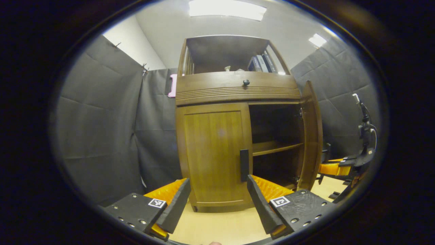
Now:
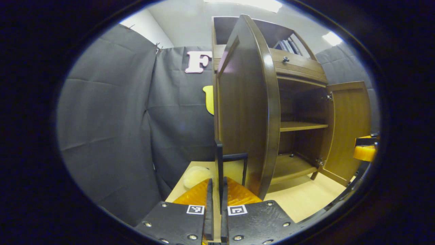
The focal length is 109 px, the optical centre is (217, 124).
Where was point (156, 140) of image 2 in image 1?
[144, 161]
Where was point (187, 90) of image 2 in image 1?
[170, 115]
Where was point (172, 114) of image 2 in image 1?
[157, 137]
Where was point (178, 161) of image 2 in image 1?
[165, 179]
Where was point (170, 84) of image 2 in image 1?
[154, 107]
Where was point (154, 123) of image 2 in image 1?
[141, 145]
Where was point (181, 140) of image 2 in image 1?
[166, 162]
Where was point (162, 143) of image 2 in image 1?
[149, 164]
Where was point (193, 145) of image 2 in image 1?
[177, 168]
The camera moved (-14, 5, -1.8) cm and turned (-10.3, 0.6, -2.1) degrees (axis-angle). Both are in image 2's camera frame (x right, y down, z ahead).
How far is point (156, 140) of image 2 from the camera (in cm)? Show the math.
Match in image 1: (144, 161)
Lens distortion: too large to triangulate
Depth by eye ~ 78.2 cm
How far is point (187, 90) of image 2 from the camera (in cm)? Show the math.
Match in image 1: (170, 115)
Lens distortion: too large to triangulate
Depth by eye ~ 76.9 cm
